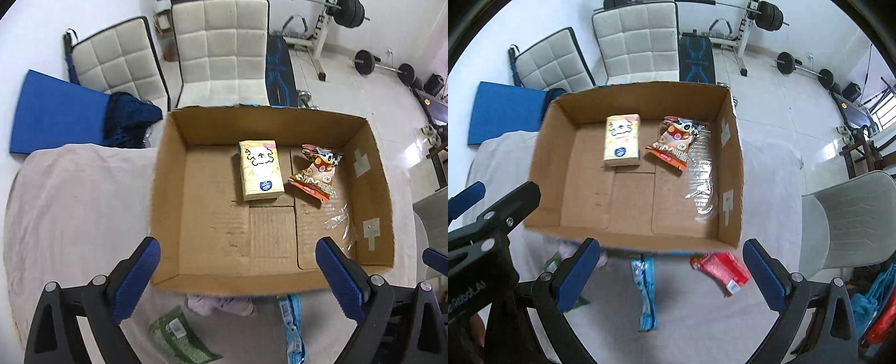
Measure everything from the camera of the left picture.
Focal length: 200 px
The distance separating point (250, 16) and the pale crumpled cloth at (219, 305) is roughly 36 inches.
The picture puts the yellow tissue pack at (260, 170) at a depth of 12 inches.
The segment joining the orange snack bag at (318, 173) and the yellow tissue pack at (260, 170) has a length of 4 inches.
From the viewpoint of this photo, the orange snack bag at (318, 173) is 12 inches away.
